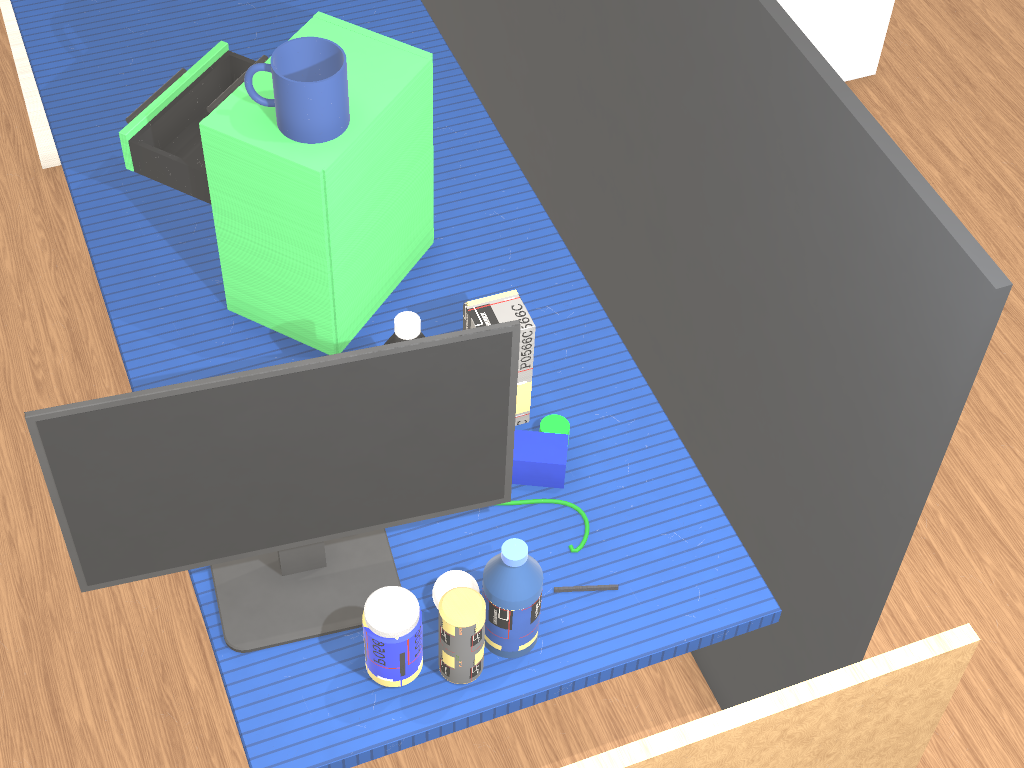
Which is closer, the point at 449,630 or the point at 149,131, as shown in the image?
the point at 449,630

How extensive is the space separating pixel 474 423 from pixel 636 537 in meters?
0.323

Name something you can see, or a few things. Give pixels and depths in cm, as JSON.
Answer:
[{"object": "can", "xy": [461, 634], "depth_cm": 172.7}]

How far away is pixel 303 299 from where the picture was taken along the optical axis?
6.836ft

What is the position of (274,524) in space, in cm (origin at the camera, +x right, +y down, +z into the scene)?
(-27.5, 16.3, 179.3)

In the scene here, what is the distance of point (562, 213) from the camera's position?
106.14 inches

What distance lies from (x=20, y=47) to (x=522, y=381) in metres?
1.696

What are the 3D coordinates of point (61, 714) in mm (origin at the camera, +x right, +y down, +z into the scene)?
(-744, 546, 2553)

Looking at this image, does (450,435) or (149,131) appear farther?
(149,131)

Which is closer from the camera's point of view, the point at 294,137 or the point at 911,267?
the point at 911,267

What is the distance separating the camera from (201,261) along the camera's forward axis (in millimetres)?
2253

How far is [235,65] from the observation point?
2.208 metres

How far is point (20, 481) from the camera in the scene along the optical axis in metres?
2.859

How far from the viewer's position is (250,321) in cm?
218.0

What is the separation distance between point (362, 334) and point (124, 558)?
541mm

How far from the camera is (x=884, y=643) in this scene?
269.5 centimetres

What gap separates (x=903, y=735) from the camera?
5.252 ft

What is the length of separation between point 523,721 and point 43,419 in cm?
124.6
